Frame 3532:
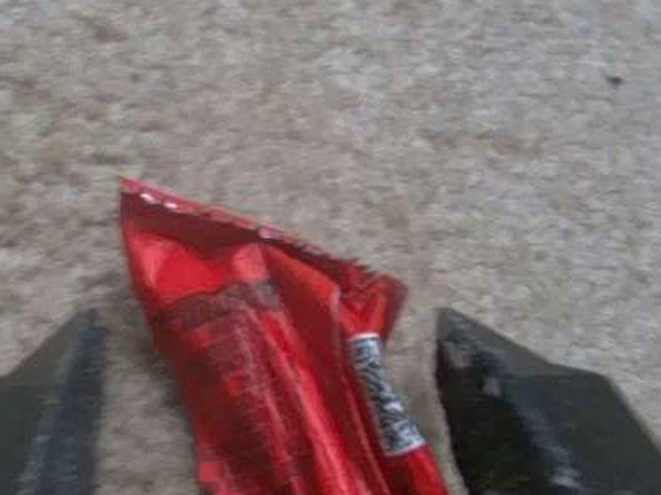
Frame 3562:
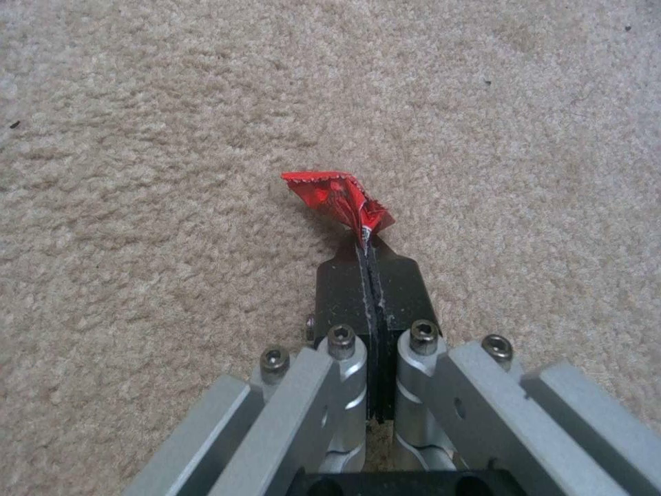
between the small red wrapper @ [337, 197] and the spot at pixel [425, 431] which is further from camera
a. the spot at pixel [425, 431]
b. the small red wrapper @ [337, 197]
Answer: b.
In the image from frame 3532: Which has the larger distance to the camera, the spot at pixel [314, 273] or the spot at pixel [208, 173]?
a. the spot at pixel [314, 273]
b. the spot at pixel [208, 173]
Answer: b.
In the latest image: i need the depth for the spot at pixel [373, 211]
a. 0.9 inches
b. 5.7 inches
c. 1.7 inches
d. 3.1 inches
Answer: b.
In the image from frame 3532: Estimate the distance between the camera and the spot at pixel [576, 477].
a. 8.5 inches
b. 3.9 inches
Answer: b.
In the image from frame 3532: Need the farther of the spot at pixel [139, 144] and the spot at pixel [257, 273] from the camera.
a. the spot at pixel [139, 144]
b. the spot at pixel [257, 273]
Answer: a.
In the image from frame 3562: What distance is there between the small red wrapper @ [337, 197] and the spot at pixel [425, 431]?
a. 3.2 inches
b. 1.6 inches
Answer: a.
